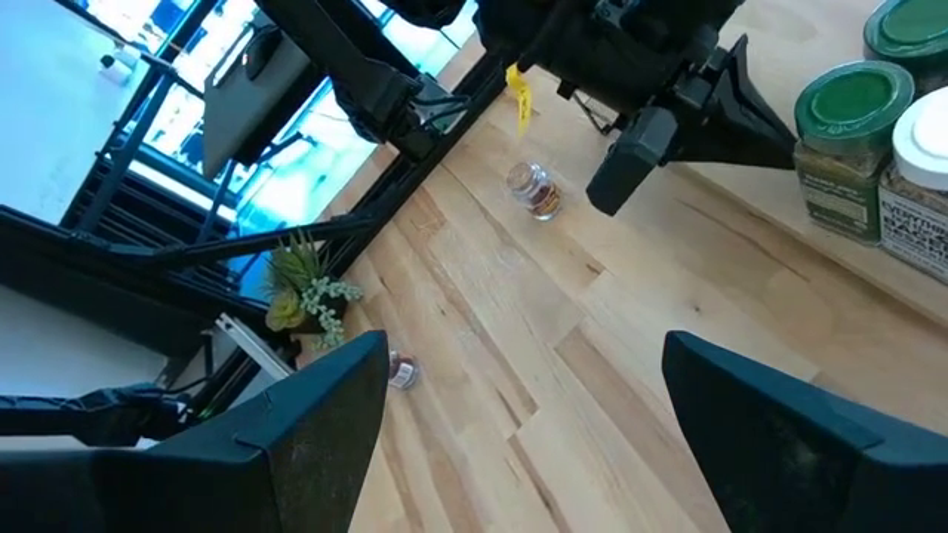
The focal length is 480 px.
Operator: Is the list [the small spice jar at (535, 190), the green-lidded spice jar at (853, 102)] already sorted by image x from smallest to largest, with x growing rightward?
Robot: yes
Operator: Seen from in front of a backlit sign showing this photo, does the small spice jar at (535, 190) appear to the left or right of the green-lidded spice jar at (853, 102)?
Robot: left
